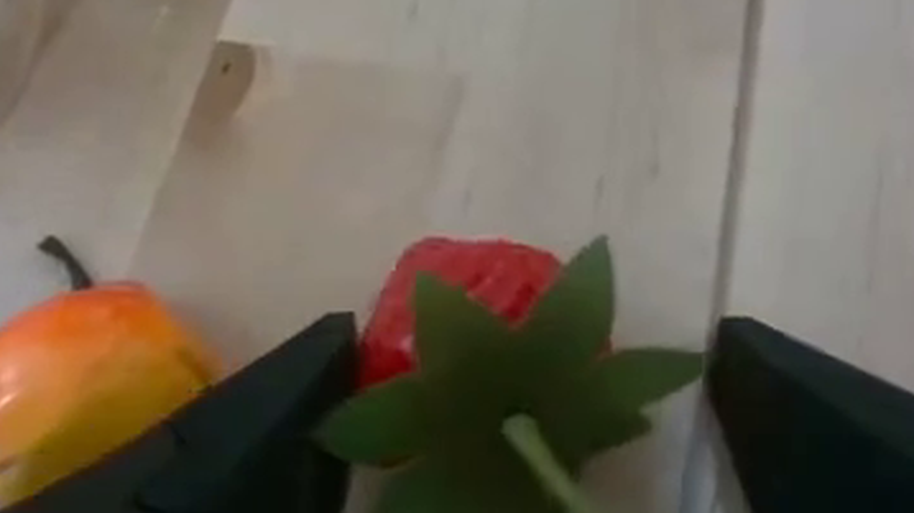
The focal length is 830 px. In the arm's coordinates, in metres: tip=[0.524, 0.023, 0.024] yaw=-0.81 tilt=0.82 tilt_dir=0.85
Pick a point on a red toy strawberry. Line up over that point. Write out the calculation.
Red toy strawberry: at (453, 307)
Where the gripper would land: (540, 350)
Gap right in the image ≈ -0.009 m
Gap up in the image ≈ -0.002 m
Image right, in the arm's axes = (cos(yaw), sin(yaw)) = (cos(-0.81), sin(-0.81)) = (0.689, -0.724)
Image up, in the arm's axes = (-sin(yaw), cos(yaw)) = (0.724, 0.689)
Move = gap right * image right + gap up * image up = -0.009 * (0.689, -0.724) + (-0.002) * (0.724, 0.689) = (-0.008, 0.005) m
Target = tip + move = (0.524, 0.023) + (-0.008, 0.005) = (0.516, 0.028) m
Length of the move = sqrt((-0.008)^2 + 0.005^2) = 0.009 m
Lined up before moving (within 0.02 m)? 0.009 < 0.02, so yes
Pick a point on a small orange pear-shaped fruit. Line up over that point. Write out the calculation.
Small orange pear-shaped fruit: at (70, 391)
Where the gripper would land: (540, 350)
Gap right in the image ≈ -0.054 m
Gap up in the image ≈ -0.008 m
Image right, in the arm's axes = (cos(yaw), sin(yaw)) = (cos(-0.81), sin(-0.81)) = (0.689, -0.724)
Image up, in the arm's axes = (-sin(yaw), cos(yaw)) = (0.724, 0.689)
Move = gap right * image right + gap up * image up = -0.054 * (0.689, -0.724) + (-0.008) * (0.724, 0.689) = (-0.043, 0.034) m
Target = tip + move = (0.524, 0.023) + (-0.043, 0.034) = (0.481, 0.057) m
Length of the move = sqrt((-0.043)^2 + 0.034^2) = 0.055 m
Lined up before moving (within 0.02 m)? 0.055 >= 0.02, so no
